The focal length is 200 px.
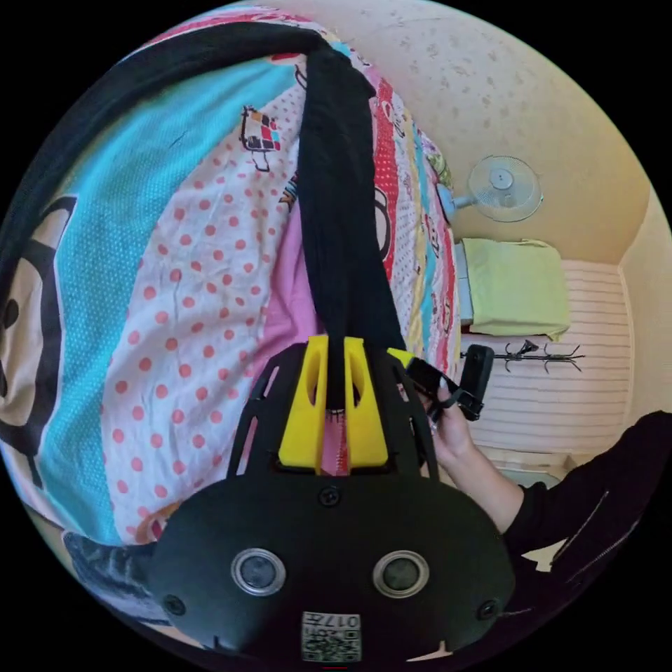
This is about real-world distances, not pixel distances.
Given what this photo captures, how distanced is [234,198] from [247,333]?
130 mm

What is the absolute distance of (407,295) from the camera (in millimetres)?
479

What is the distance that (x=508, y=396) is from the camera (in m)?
1.710

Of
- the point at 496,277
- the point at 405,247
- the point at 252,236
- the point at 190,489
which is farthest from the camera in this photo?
the point at 496,277

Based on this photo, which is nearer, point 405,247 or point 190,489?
point 190,489

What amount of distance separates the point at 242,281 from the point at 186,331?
0.066 meters

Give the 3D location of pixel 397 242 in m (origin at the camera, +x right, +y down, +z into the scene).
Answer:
(0.147, -0.227, 0.437)

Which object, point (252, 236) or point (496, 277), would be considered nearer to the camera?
point (252, 236)

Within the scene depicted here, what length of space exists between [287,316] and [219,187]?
0.472ft

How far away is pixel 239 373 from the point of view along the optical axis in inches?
6.14

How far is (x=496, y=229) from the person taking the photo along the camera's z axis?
1.542 meters

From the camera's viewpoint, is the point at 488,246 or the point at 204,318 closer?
the point at 204,318

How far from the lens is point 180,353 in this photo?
0.119 meters

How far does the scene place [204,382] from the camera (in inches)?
5.16

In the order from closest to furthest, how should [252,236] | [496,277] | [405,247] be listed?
1. [252,236]
2. [405,247]
3. [496,277]

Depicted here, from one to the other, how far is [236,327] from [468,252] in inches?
95.08

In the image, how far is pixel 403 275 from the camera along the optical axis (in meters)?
0.462

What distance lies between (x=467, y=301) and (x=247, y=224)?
2.155 metres

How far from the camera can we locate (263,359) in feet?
0.575

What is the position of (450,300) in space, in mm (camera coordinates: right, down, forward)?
(592, -187, 919)

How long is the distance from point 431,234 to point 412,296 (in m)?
0.407

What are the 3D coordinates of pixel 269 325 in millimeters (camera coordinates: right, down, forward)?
(-63, -10, 183)

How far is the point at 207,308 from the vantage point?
13.7cm
